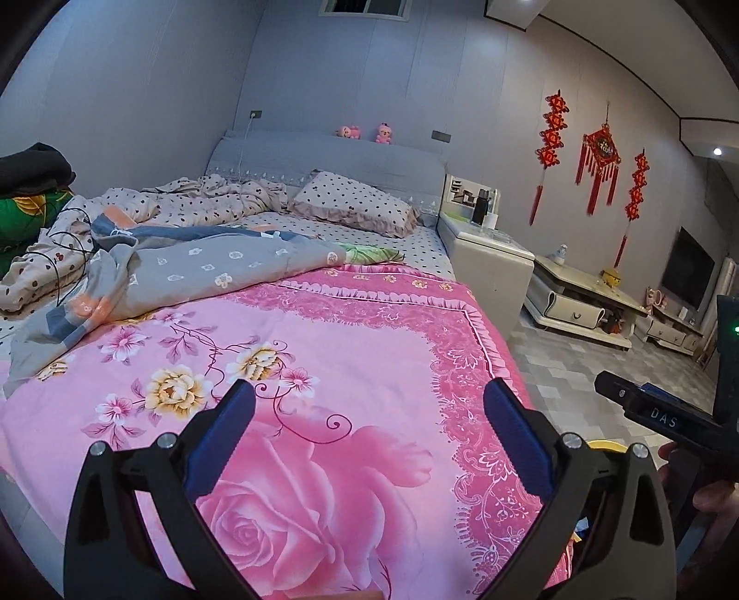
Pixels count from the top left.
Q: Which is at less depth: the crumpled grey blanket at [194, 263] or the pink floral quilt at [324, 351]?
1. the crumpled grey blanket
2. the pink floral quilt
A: 2
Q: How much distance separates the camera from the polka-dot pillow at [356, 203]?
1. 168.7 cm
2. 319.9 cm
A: 1
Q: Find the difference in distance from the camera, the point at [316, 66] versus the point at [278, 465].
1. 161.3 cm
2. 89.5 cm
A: 1
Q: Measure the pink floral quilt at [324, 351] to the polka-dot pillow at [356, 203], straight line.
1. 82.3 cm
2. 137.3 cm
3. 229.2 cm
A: 2
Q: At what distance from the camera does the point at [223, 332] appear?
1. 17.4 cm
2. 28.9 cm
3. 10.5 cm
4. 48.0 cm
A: 4
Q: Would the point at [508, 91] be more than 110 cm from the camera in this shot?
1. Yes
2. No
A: 1
